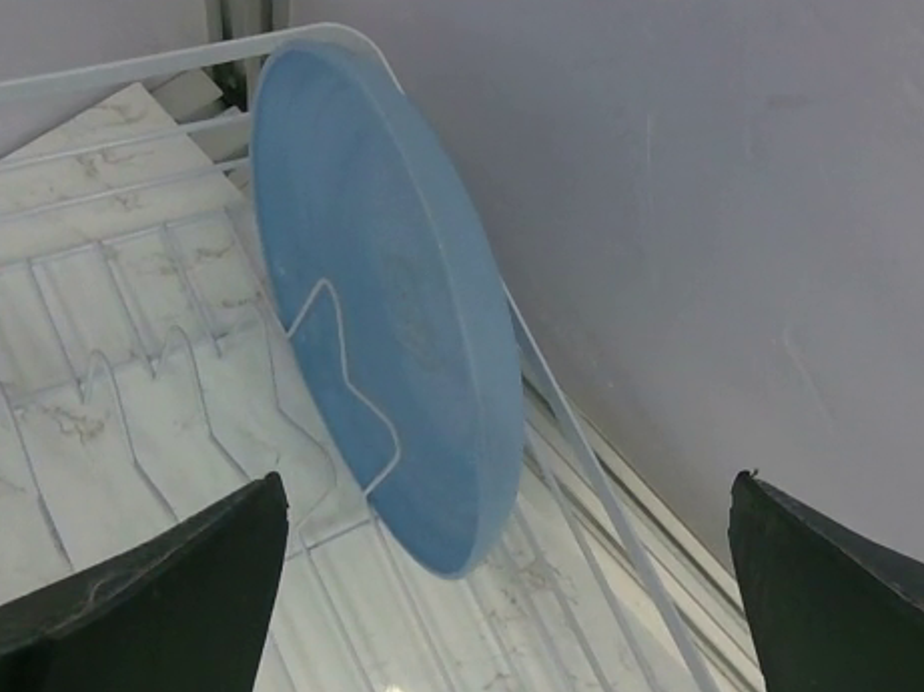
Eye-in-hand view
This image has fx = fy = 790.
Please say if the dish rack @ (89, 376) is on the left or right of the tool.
left
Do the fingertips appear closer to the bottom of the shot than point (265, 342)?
yes
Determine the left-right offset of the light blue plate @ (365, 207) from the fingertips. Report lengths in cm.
5.0 centimetres left
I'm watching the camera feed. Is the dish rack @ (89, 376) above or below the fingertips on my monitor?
above
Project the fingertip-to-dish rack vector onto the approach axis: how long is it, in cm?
15.5 centimetres
